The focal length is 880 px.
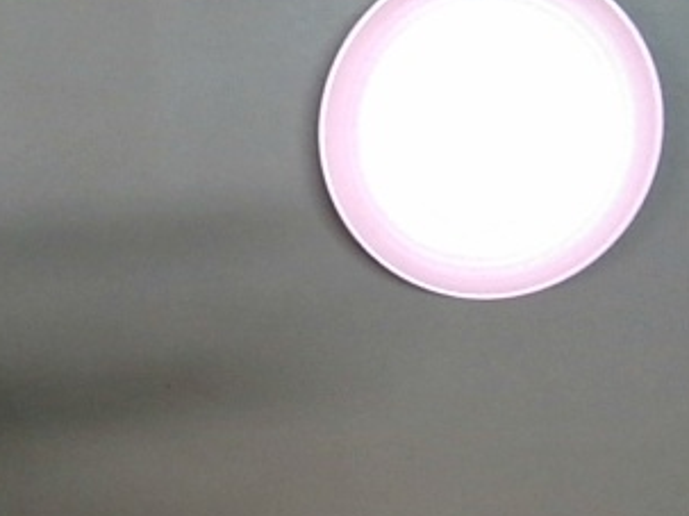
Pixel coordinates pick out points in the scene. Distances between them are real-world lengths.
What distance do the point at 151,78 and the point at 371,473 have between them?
28.9 cm

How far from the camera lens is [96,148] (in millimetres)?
543

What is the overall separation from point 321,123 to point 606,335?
0.22 m

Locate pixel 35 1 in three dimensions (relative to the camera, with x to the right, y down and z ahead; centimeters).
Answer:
(-18.8, -15.6, 52.9)

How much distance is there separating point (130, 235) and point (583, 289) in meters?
0.29

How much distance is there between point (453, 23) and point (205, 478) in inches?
12.89

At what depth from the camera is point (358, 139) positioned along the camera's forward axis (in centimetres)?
53.1

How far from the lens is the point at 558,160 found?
1.760 ft

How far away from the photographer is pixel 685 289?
560 mm

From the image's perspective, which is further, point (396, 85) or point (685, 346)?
point (685, 346)

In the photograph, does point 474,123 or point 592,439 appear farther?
point 592,439

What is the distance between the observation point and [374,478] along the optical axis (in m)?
0.58

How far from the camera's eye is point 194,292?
21.95 inches

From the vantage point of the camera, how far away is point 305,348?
563 millimetres

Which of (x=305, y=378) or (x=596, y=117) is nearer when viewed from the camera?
(x=596, y=117)

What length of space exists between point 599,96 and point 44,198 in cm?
34.3

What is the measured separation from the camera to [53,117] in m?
0.54

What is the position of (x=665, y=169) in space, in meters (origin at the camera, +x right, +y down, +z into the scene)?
(0.193, -0.053, 0.548)

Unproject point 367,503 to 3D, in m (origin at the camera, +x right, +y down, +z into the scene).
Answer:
(0.014, 0.163, 0.580)

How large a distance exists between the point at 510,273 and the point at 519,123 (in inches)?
3.53

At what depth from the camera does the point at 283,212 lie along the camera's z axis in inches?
21.66
